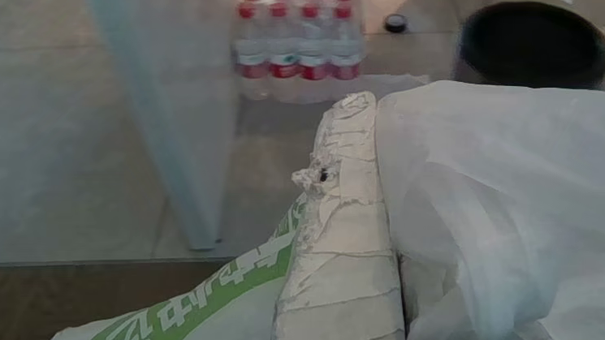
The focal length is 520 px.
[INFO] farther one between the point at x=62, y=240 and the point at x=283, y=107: the point at x=283, y=107
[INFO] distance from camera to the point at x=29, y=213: 983 millimetres
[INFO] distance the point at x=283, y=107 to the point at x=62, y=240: 483 millimetres
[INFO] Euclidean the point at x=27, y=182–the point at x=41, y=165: 46 millimetres
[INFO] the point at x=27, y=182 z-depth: 1037 millimetres
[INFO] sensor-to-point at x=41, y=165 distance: 1064 millimetres
